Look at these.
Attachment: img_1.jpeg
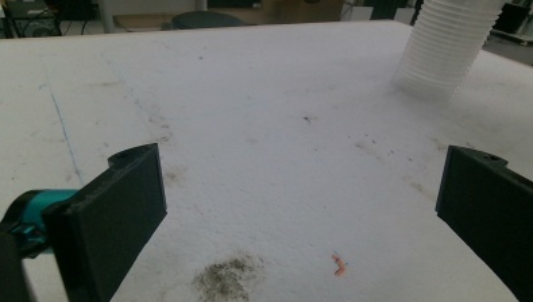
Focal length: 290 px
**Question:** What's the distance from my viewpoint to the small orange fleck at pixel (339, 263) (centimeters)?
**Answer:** 13.8 centimetres

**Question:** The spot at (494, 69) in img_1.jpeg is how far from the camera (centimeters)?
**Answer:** 48.9 centimetres

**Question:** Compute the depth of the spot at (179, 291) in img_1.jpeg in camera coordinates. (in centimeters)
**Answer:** 11.8 centimetres

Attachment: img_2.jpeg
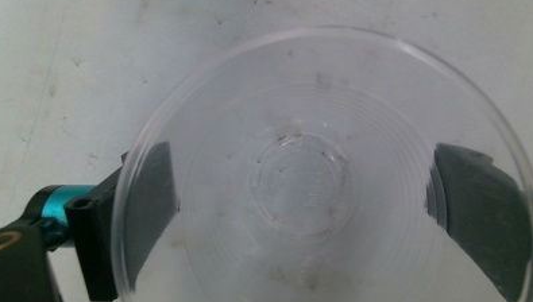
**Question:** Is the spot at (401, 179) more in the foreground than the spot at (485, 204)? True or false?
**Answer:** False

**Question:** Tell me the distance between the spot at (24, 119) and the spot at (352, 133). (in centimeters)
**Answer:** 16.4 centimetres

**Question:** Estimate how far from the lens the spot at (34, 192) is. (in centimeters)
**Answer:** 14.7 centimetres

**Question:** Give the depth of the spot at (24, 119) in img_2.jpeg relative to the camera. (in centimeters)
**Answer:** 15.0 centimetres

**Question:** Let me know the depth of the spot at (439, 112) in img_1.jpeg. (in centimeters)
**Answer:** 30.3 centimetres

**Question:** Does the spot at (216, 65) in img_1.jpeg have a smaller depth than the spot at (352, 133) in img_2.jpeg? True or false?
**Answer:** False

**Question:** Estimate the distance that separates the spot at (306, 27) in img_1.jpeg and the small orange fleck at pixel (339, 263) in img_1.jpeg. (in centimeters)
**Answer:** 49.6 centimetres

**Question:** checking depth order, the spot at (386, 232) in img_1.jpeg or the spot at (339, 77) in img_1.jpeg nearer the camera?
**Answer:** The spot at (386, 232) in img_1.jpeg

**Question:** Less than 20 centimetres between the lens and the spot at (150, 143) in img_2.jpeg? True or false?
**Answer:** True

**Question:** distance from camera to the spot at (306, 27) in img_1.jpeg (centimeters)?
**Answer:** 54.3 centimetres

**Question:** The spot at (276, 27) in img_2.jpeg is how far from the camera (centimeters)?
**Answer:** 14.2 centimetres

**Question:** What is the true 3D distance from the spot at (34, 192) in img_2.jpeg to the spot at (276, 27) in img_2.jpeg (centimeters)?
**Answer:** 14.5 centimetres

